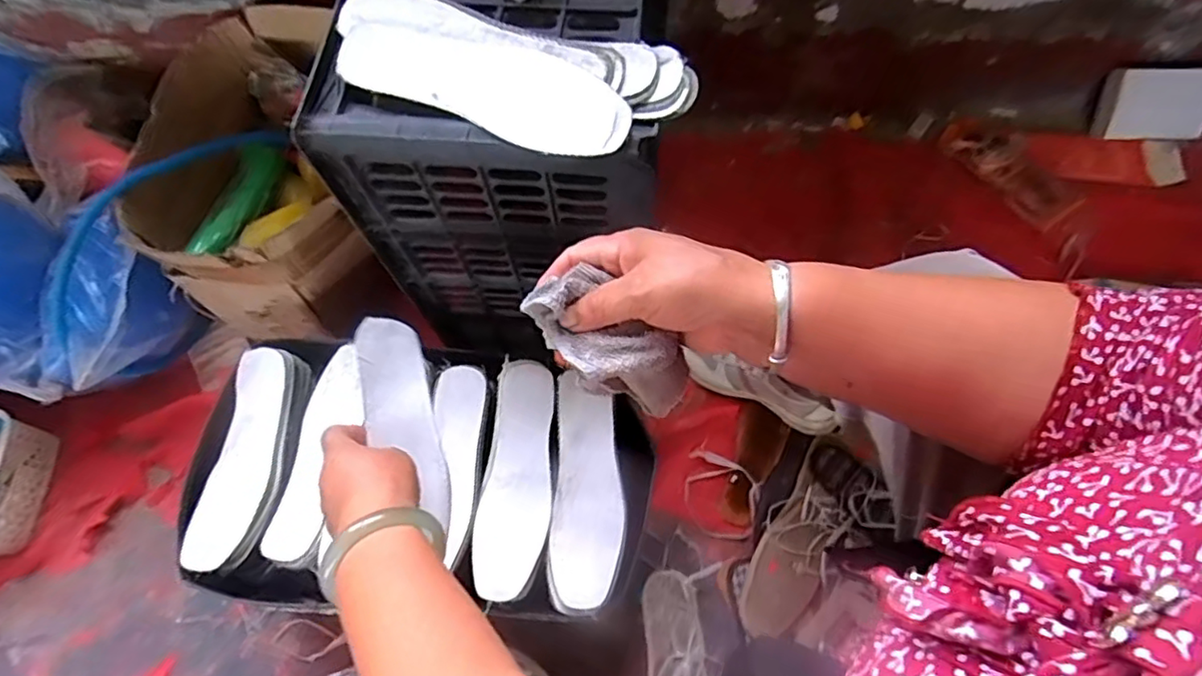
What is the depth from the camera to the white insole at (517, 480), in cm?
61.2
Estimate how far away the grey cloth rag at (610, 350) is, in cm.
34.5
